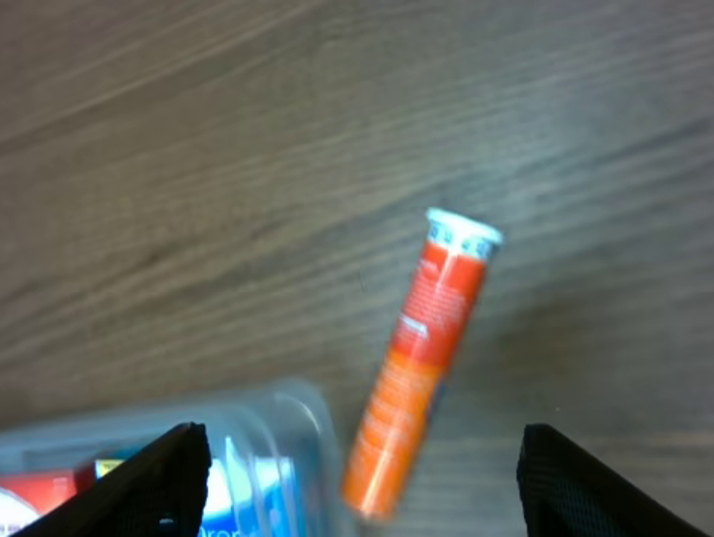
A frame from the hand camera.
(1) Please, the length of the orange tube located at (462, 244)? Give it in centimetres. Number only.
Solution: 13.8
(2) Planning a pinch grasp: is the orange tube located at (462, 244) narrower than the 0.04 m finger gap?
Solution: yep
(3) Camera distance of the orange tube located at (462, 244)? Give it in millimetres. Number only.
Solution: 197
